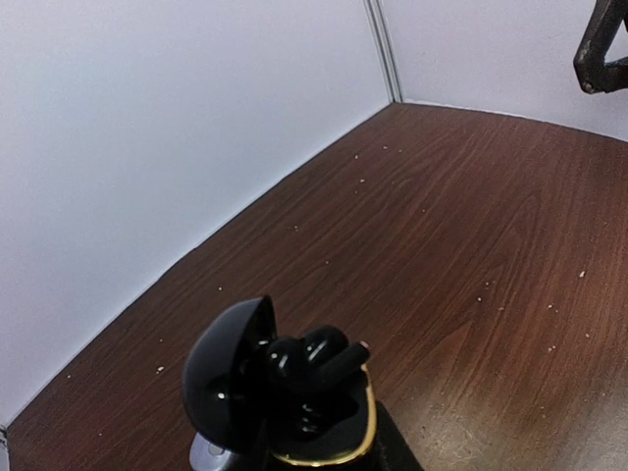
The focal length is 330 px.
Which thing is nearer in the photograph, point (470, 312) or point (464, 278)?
point (470, 312)

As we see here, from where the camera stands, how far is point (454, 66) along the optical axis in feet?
2.07

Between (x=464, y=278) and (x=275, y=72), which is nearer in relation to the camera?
(x=464, y=278)

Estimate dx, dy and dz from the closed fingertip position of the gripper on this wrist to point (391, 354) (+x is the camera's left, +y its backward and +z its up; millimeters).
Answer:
(-64, -203, -51)

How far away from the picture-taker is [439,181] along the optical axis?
0.47 m

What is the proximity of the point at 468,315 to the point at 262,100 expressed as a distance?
0.50 metres

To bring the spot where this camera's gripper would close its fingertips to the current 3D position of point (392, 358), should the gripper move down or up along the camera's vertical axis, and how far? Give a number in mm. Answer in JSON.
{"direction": "down", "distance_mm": 53}

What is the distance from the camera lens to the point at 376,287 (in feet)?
1.19

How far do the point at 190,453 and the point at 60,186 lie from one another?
409 mm

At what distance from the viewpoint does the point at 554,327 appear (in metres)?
0.25

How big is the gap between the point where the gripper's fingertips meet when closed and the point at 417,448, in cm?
18.7

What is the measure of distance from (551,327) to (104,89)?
2.081ft

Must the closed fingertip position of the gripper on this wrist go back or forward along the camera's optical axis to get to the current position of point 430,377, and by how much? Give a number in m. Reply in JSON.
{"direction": "forward", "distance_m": 0.174}

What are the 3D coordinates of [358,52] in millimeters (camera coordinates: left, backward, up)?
(-84, -677, 449)

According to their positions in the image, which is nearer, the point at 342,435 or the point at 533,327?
the point at 342,435

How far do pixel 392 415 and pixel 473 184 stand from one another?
1.107 ft

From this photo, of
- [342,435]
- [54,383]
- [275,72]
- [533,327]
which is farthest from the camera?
[275,72]

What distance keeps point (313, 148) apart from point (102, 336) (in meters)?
0.54

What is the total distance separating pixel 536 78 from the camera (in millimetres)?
511

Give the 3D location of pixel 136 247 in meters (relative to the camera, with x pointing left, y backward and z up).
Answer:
(0.308, -0.489, -0.004)

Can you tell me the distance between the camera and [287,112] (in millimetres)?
606

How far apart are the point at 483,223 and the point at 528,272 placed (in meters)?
0.10

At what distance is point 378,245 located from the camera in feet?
1.34

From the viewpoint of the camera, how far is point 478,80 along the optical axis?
2.014ft

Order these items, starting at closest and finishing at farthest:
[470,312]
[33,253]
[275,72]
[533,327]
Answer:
[533,327] → [470,312] → [33,253] → [275,72]

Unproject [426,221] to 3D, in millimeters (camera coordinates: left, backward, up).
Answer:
(-135, -415, 31)

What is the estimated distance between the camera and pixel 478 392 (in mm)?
241
